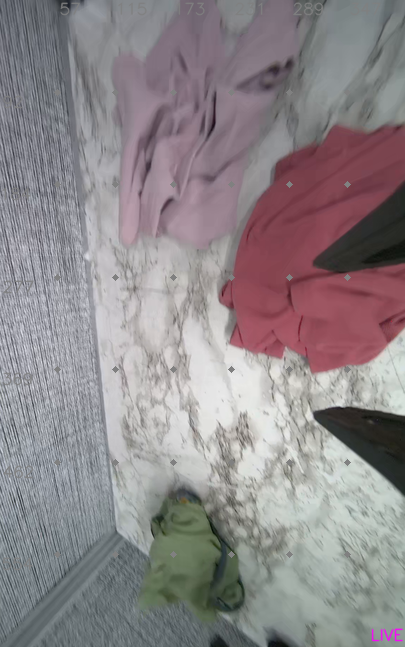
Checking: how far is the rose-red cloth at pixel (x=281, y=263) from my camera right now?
It's about 25.4 cm away.
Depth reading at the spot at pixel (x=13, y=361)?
It's 41.5 cm away.
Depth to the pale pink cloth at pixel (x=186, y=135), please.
The pale pink cloth at pixel (x=186, y=135) sits about 25.2 cm away.
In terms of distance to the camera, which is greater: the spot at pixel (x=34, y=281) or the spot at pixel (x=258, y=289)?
the spot at pixel (x=34, y=281)
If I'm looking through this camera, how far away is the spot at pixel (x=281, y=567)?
The depth is 39.0 cm.
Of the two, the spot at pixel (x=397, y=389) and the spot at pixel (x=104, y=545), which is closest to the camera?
Looks like the spot at pixel (x=397, y=389).
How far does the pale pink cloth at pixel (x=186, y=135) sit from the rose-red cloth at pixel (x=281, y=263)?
It comes to 15.8 cm.
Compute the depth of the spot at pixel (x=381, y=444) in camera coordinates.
Roughly 6.3 cm.
